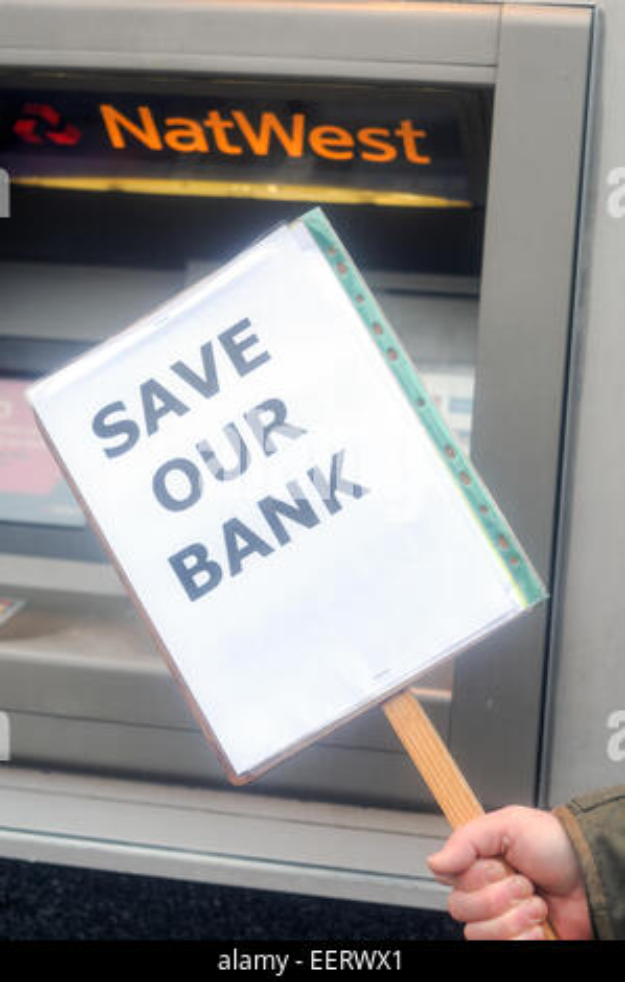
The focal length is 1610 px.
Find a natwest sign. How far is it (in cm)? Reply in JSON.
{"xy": [264, 134], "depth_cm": 132.5}
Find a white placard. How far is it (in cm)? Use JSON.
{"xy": [274, 502], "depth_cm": 109.2}
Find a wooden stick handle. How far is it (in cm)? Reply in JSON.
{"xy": [437, 765], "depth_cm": 103.7}
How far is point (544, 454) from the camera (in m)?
1.24
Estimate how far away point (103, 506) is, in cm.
111.2
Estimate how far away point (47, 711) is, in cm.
134.3
